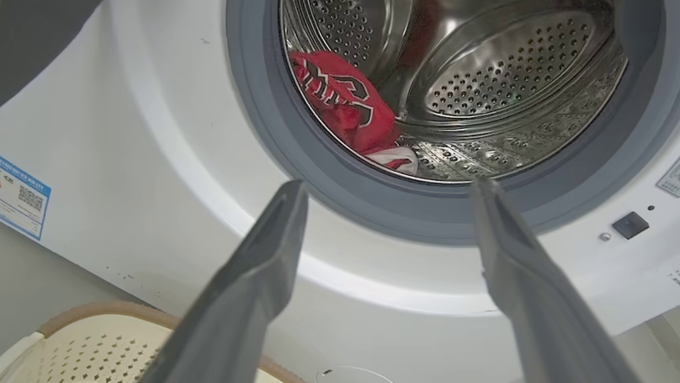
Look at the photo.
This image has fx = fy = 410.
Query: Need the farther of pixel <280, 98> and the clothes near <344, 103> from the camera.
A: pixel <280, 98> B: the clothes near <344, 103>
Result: B: the clothes near <344, 103>
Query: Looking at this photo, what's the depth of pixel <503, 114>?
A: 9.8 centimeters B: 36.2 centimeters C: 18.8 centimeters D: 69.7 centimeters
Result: D: 69.7 centimeters
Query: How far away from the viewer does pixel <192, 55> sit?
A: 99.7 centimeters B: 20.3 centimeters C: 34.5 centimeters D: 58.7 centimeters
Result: C: 34.5 centimeters
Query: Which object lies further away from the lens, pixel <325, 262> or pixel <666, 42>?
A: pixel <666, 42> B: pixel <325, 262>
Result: B: pixel <325, 262>
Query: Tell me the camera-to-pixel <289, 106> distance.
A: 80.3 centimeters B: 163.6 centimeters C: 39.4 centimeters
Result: C: 39.4 centimeters
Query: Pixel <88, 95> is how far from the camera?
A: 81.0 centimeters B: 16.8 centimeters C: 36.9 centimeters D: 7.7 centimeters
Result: C: 36.9 centimeters
